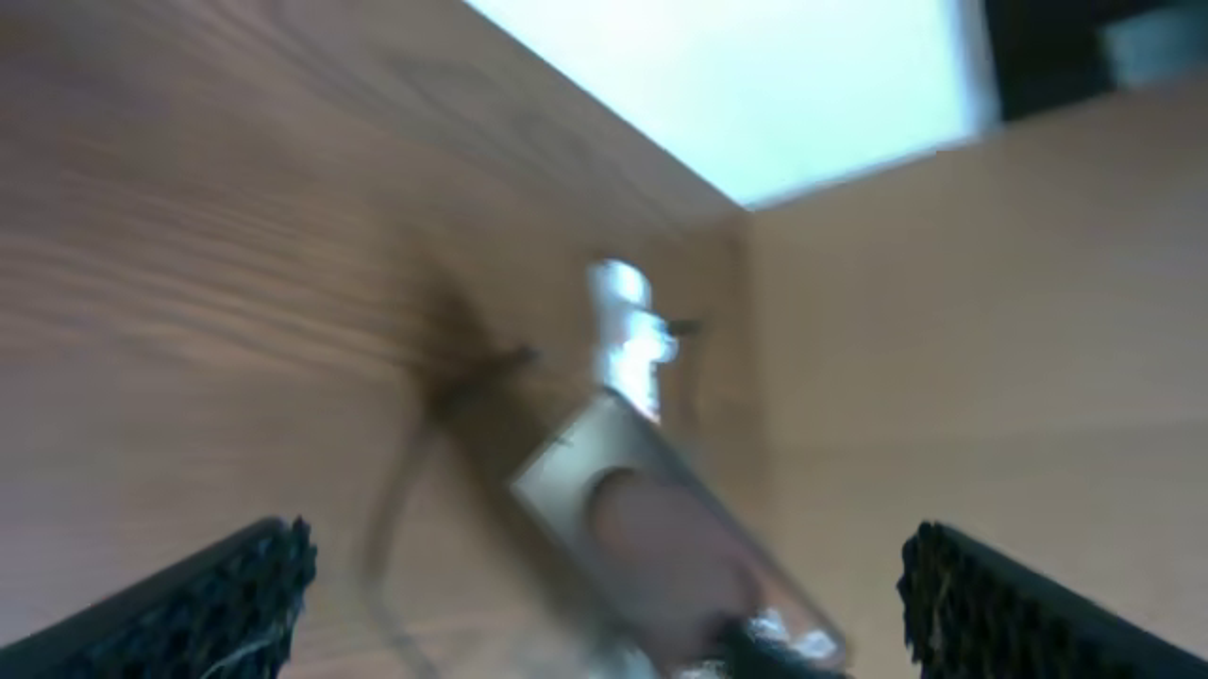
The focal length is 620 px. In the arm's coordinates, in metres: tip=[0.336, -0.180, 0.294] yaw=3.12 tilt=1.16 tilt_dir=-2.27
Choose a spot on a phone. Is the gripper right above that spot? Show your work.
Phone: pixel (650, 529)
Going straight down, the gripper lands at: (18, 550)
Gap right in the picture ~ 0.180 m
Gap up in the picture ~ 0.013 m
Picture right, in the arm's axes = (cos(yaw), sin(yaw)) = (cos(3.12), sin(3.12)) = (-1.000, 0.022)
Picture up, in the arm's axes = (-sin(yaw), cos(yaw)) = (-0.022, -1.000)
Move = gap right * picture right + gap up * picture up = 0.180 * (-1.000, 0.022) + 0.013 * (-0.022, -1.000) = (-0.180, -0.009) m
New position = tip + move = (0.336, -0.180) + (-0.180, -0.009) = (0.156, -0.189) m
Distance to move = sqrt((-0.180)**2 + (-0.009)**2) = 0.180 m
Lined up (within 0.02 m)? 0.180 >= 0.02, so no
